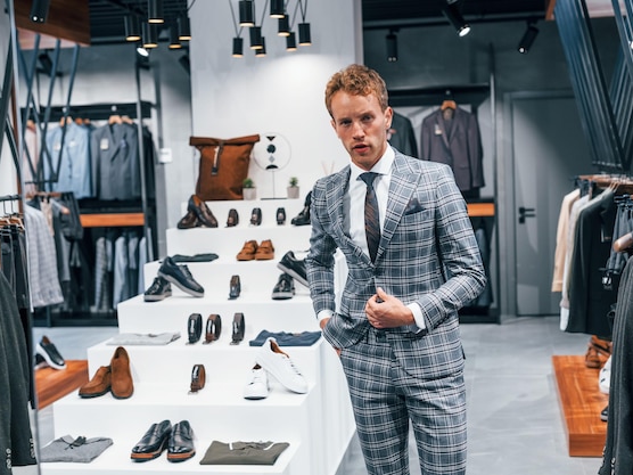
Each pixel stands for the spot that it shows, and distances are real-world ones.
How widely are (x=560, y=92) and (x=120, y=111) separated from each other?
478cm

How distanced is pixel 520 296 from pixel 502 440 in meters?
4.41

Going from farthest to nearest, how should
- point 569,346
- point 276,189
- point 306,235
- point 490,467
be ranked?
1. point 569,346
2. point 276,189
3. point 306,235
4. point 490,467

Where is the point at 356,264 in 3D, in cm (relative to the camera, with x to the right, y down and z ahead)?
(11, 8, 238)

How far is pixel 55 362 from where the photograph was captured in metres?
6.36

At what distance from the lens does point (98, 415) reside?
12.4ft

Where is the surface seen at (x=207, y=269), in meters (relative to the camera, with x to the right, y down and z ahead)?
(-0.63, 0.18, 4.95)

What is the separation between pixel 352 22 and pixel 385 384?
173 inches

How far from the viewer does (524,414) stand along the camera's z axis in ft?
17.8

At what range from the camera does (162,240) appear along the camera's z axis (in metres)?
9.69

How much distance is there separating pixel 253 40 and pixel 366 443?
3.91 m

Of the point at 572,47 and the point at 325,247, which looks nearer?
the point at 325,247

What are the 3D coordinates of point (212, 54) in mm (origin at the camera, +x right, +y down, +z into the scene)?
(-779, -1371, 6422)

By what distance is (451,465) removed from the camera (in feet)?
7.63

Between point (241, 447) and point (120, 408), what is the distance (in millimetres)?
636

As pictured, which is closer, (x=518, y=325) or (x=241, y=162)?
(x=241, y=162)

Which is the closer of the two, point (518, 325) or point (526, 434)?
point (526, 434)

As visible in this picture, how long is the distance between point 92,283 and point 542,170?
16.5 ft

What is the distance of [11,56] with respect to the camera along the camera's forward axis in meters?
1.58

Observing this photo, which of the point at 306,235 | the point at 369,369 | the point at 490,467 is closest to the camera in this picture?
the point at 369,369

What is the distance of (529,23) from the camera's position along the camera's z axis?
8322 millimetres

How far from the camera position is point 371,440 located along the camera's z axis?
2.38m

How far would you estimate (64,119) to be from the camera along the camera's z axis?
29.5 feet
